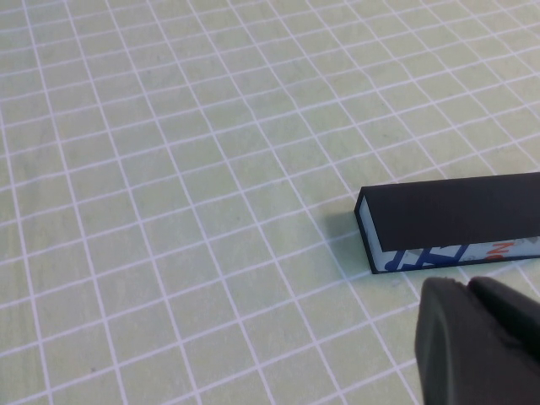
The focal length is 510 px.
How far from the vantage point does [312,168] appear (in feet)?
1.62

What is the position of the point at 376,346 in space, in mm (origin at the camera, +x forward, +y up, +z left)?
(393, -105, -84)

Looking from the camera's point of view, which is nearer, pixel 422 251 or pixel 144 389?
pixel 144 389

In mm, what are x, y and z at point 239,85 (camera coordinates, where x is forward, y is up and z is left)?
(558, 136, 31)

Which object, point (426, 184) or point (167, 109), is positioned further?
point (167, 109)

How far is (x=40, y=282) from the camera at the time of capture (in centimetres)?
41.3

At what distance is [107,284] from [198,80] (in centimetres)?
25.5

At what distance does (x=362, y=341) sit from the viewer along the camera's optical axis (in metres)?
0.40

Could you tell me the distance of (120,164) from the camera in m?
0.49

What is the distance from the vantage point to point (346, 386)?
0.38m

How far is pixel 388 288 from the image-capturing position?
0.42 meters

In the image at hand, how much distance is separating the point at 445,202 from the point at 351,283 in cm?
10.4

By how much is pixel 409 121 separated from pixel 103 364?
0.38 meters

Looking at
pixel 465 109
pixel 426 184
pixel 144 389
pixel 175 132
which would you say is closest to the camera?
pixel 144 389

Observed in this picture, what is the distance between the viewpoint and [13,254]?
42.7cm

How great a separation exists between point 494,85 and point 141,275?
43.3cm

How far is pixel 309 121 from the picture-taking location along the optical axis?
531 millimetres

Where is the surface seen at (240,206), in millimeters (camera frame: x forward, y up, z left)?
(464, 3, 24)

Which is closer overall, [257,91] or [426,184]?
[426,184]

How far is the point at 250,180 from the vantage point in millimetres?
482

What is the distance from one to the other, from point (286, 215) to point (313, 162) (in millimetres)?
70

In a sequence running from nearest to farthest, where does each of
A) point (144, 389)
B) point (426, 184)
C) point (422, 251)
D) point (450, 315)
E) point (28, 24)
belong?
point (450, 315) → point (144, 389) → point (422, 251) → point (426, 184) → point (28, 24)

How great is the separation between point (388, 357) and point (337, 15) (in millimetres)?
434
